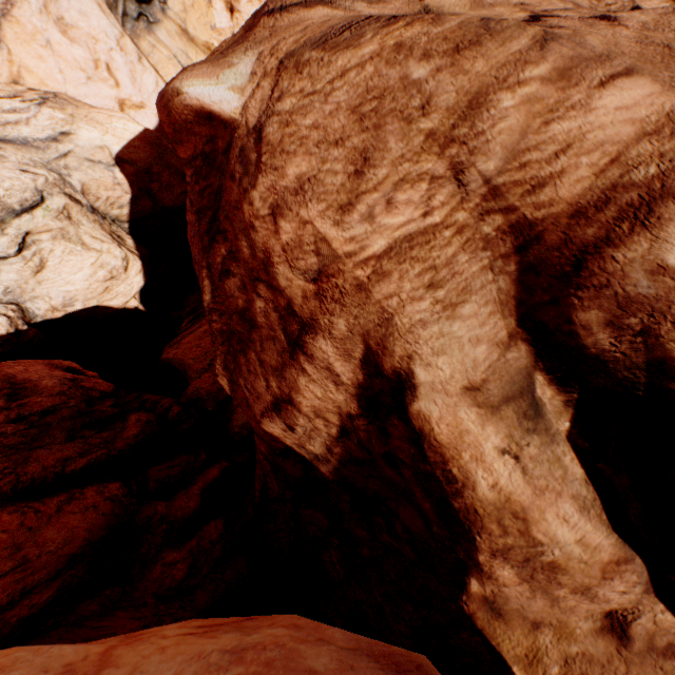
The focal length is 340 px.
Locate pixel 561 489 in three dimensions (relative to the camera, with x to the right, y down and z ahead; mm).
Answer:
(2661, 1810, 4008)

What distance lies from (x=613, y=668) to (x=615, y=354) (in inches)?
165

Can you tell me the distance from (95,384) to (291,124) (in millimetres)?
9262

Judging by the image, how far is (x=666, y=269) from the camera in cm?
326

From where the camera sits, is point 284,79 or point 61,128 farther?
point 61,128

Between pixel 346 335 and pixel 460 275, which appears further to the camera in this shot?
pixel 346 335

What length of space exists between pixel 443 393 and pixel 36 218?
12.8m

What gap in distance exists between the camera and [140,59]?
1483 cm

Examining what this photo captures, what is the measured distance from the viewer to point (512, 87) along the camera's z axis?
3.91 metres

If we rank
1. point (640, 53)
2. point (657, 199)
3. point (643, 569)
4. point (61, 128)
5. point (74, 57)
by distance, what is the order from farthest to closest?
point (74, 57) > point (61, 128) > point (640, 53) > point (643, 569) > point (657, 199)

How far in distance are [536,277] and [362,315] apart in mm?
2095

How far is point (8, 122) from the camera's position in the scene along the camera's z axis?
10.3 metres

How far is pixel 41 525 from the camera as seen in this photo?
6887 millimetres

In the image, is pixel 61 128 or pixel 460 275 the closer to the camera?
pixel 460 275

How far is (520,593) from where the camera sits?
14.4 ft

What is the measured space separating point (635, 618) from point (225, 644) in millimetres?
5175

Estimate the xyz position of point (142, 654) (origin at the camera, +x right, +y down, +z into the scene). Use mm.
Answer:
(-1705, 2777, 2957)

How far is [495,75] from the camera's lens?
3.95 metres

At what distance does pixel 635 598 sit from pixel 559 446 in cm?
228

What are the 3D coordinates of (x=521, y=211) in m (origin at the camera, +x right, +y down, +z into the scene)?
(2.13, -1.46, 3.91)

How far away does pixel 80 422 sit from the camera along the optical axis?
28.7 feet

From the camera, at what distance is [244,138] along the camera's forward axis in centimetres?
500

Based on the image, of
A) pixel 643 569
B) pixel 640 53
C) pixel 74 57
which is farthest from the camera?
pixel 74 57
